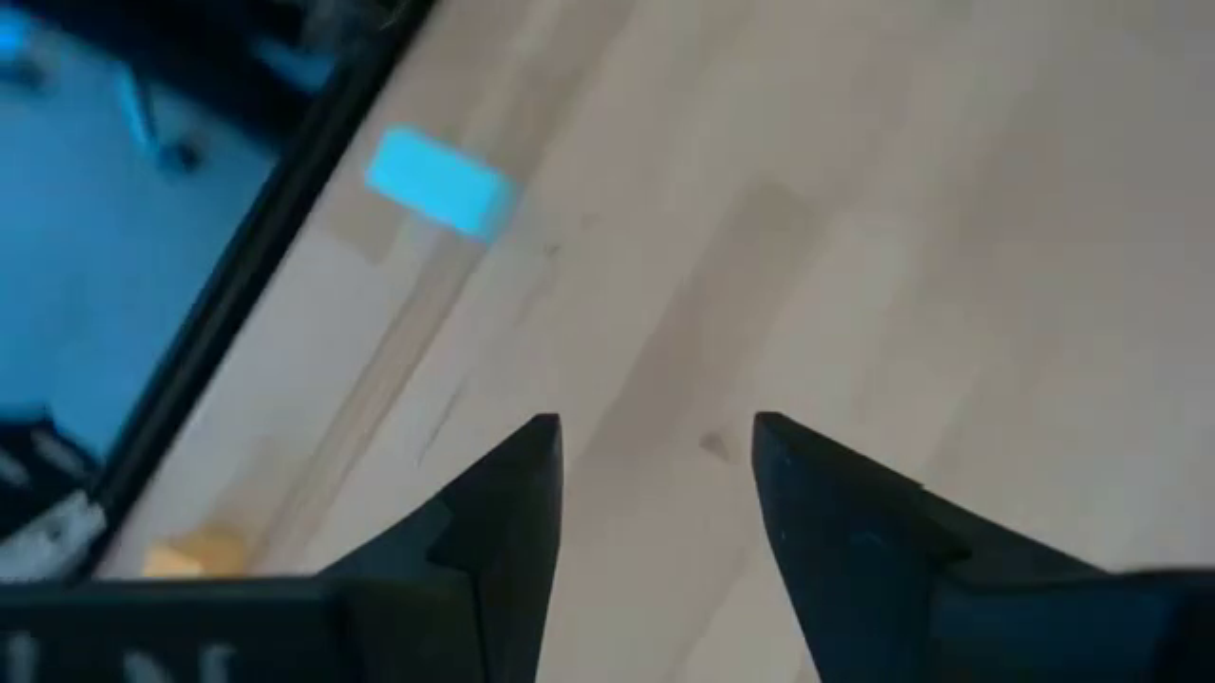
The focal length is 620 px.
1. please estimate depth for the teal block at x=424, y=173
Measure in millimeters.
Roughly 290mm from the viewpoint.
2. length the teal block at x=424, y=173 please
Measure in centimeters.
About 6.7cm.
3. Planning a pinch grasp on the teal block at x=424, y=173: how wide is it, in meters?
Close to 0.035m.
